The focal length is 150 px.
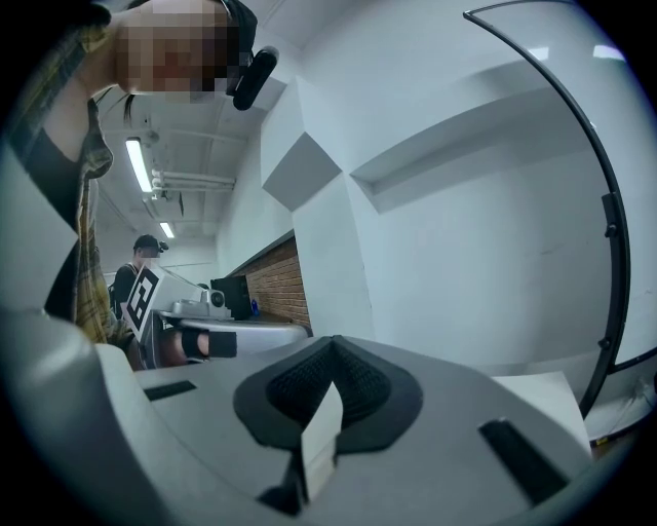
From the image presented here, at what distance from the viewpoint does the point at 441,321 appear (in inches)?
18.68

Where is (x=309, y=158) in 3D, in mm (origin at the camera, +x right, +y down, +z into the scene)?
(-73, -373, 511)

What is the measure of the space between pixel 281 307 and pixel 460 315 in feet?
4.328

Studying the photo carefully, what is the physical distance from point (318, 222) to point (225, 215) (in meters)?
2.596

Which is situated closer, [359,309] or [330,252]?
[359,309]

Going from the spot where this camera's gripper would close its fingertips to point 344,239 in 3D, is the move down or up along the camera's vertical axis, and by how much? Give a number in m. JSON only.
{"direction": "up", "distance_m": 0.125}

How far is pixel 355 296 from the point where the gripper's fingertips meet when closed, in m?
0.441

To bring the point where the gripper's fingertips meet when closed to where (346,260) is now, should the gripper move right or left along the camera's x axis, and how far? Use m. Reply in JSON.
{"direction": "right", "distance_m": 0.067}

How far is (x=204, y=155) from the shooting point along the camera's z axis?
1360mm

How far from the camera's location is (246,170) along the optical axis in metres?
1.466

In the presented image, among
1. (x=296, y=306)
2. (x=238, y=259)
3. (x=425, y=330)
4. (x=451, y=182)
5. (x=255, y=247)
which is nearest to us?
(x=451, y=182)

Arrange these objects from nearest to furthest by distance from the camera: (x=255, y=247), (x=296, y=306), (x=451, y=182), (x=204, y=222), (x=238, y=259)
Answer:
(x=451, y=182)
(x=296, y=306)
(x=255, y=247)
(x=238, y=259)
(x=204, y=222)

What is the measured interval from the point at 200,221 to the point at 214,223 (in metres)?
0.316

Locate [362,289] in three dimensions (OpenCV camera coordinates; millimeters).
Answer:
(112, 97, 508)

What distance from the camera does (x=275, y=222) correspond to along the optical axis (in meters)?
1.042

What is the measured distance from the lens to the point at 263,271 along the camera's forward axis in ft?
5.175

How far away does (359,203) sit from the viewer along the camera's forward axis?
544 millimetres

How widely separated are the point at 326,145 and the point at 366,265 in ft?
1.486

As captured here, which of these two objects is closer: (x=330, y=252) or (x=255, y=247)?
(x=330, y=252)

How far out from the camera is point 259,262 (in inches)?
64.52

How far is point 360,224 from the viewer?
0.523m

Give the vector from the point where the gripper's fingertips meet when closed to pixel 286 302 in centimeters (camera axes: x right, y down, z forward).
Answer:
(-35.8, 31.2, 118.0)

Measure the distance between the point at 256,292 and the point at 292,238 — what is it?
109.5cm

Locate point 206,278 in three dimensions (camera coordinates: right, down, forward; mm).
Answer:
(-3320, 508, 3565)

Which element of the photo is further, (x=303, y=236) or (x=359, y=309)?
(x=303, y=236)

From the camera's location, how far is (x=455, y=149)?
37.2 cm

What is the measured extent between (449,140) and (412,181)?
0.197m
